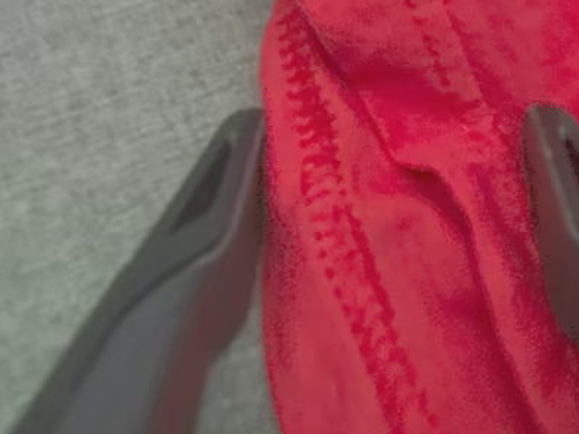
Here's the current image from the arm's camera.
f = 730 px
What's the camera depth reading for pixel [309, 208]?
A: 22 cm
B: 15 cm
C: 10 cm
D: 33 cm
C

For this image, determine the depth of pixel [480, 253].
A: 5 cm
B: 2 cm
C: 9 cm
C

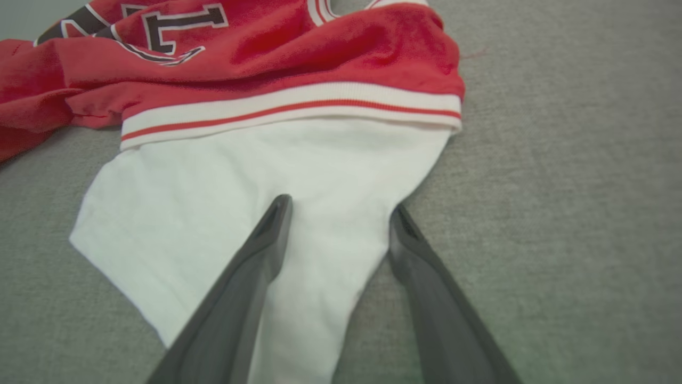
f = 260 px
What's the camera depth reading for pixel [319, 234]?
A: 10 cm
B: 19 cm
A

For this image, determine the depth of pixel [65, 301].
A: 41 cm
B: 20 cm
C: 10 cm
C

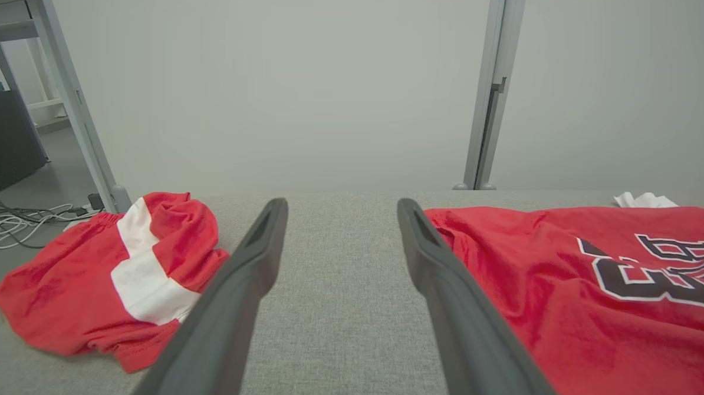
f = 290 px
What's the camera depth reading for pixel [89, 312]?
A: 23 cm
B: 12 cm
A

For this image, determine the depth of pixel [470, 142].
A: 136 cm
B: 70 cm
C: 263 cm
B

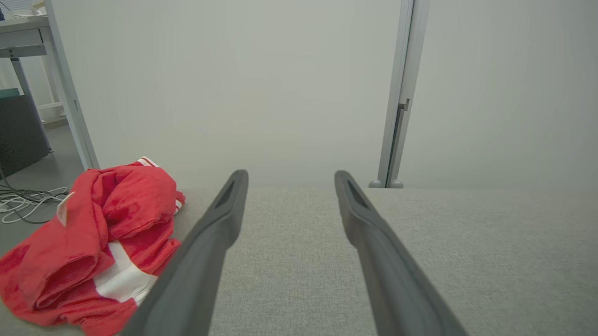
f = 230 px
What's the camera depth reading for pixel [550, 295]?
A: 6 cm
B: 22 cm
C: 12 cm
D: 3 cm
B

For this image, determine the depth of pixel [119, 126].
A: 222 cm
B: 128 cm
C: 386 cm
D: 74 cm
D

